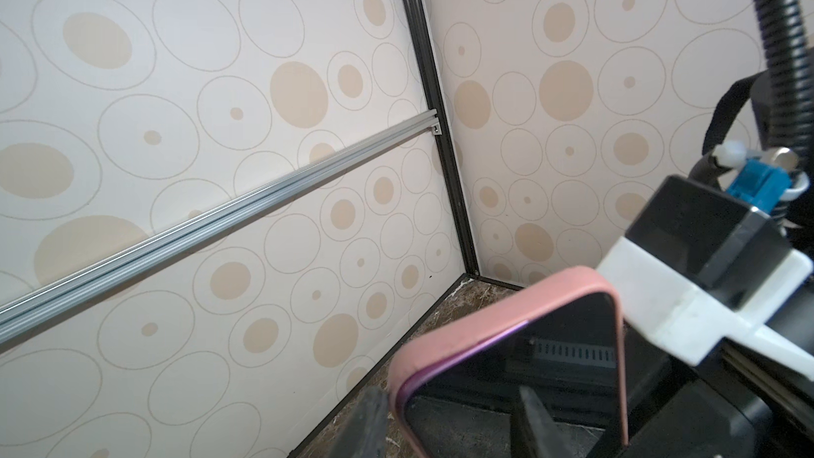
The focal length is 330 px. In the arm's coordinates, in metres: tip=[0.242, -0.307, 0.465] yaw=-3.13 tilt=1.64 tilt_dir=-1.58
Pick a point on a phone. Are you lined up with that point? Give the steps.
Phone: at (546, 340)
Where the gripper would land if lowered straight down: (444, 408)
Offset right in the picture ≈ 0.032 m
Offset up in the picture ≈ 0.009 m
Picture right, in the arm's axes = (cos(yaw), sin(yaw)) = (cos(-3.13), sin(-3.13)) = (-1.000, -0.012)
Picture up, in the arm's axes = (-sin(yaw), cos(yaw)) = (0.012, -1.000)
Move = offset right × picture right + offset up × picture up = 0.032 × (-1.000, -0.012) + 0.009 × (0.012, -1.000) = (-0.032, -0.009) m
Goal = tip + move = (0.242, -0.307) + (-0.032, -0.009) = (0.210, -0.316) m
Distance to move = √((-0.032)² + (-0.009)²) = 0.033 m
Lined up (within 0.02 m)? 0.033 ≥ 0.02, so no
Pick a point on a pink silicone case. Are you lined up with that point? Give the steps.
Pink silicone case: at (430, 354)
Where the gripper would land if lowered straight down: (444, 408)
Offset right in the picture ≈ 0.000 m
Offset up in the picture ≈ 0.002 m
Picture right, in the arm's axes = (cos(yaw), sin(yaw)) = (cos(-3.13), sin(-3.13)) = (-1.000, -0.012)
Picture up, in the arm's axes = (-sin(yaw), cos(yaw)) = (0.012, -1.000)
Move = offset right × picture right + offset up × picture up = 0.000 × (-1.000, -0.012) + 0.002 × (0.012, -1.000) = (0.000, -0.002) m
Goal = tip + move = (0.242, -0.307) + (0.000, -0.002) = (0.242, -0.309) m
Distance to move = √(0.000² + (-0.002)²) = 0.002 m
Lined up (within 0.02 m)? 0.002 < 0.02, so yes
